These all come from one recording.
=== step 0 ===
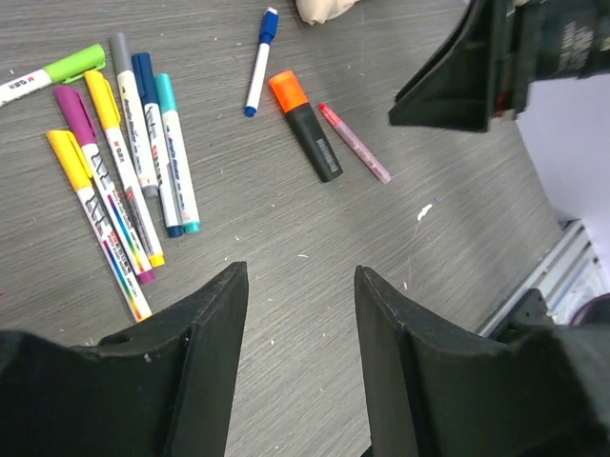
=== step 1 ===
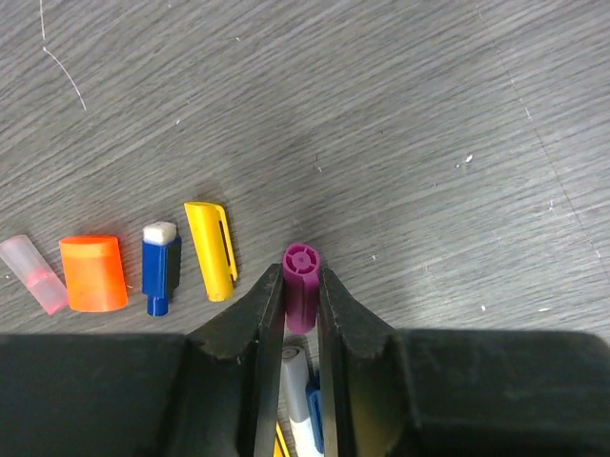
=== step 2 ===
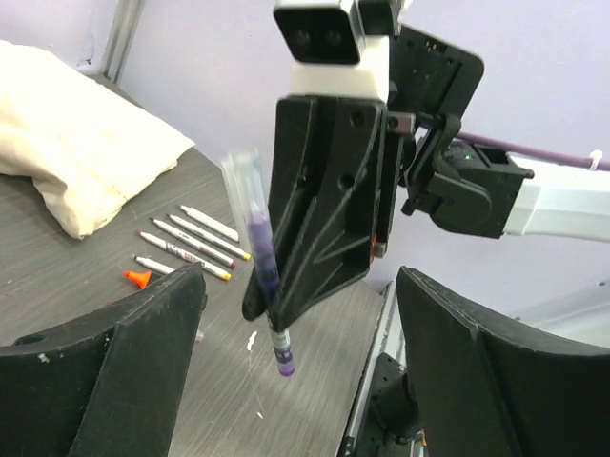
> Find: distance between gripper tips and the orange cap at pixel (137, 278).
333 millimetres.
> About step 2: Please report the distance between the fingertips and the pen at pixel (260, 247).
21 millimetres.
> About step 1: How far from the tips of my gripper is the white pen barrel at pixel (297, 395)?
55 millimetres.
